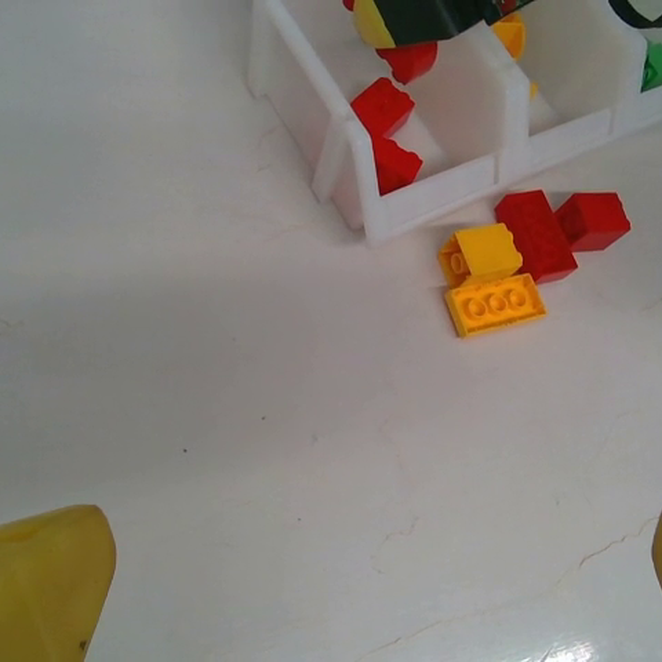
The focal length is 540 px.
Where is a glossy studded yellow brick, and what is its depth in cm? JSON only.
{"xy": [477, 255], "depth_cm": 33.9}
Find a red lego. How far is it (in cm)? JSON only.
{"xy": [527, 214], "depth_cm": 37.4}
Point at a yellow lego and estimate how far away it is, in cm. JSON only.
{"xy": [487, 306], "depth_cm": 35.2}
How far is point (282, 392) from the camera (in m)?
0.308
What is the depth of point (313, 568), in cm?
28.1
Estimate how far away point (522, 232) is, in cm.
37.1
